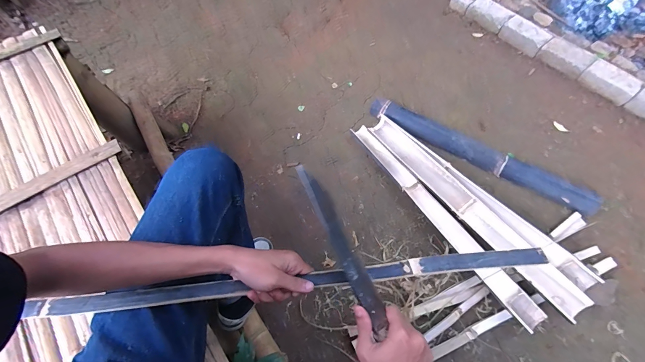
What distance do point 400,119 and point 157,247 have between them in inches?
45.06

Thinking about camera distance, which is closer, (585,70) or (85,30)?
(585,70)

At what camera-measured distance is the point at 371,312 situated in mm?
407

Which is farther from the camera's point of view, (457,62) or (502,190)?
(457,62)

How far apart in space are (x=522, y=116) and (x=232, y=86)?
4.345 ft

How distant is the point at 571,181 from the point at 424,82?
71.9 centimetres

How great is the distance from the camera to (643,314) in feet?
3.070

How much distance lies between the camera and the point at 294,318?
0.962 metres

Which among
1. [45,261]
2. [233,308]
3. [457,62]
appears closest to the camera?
[45,261]

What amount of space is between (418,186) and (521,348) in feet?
1.911

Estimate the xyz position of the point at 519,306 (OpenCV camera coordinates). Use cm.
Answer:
(59.5, 37.9, 92.5)

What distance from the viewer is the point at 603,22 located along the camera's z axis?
5.688 feet

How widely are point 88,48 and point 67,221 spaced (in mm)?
1311

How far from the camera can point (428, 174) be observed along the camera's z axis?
45.04 inches

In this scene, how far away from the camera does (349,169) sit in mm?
1254

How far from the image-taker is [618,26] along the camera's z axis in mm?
1703

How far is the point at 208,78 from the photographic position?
1459mm

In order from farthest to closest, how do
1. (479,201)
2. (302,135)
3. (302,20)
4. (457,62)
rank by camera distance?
(302,20) > (457,62) > (302,135) > (479,201)

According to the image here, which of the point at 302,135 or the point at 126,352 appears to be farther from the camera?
the point at 302,135

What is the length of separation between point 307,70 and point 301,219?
819 mm

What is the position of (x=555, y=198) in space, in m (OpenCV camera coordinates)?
(0.852, 0.064, 1.121)

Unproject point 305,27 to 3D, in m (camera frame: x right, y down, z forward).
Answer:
(-0.097, -0.858, 1.704)

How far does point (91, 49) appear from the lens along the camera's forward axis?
1547 millimetres
